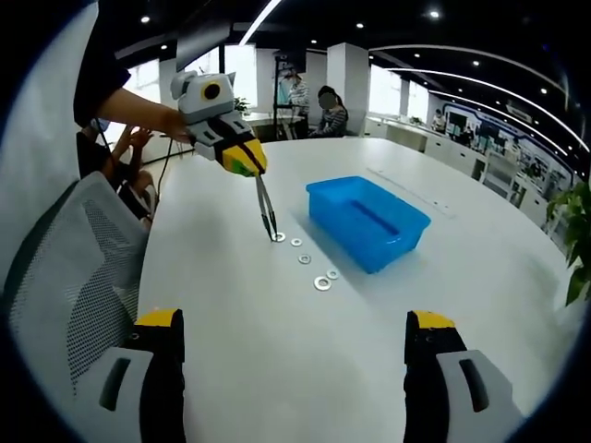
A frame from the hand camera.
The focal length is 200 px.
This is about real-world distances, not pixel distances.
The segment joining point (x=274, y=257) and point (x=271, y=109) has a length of 4.61 meters.
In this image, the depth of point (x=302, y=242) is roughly 0.27 meters.
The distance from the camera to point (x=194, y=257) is 0.24 meters.
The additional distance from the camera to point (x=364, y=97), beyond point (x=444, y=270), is 3.39 meters.
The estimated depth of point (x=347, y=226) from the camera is 0.24 meters.
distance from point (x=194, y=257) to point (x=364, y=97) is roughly 4.82 meters
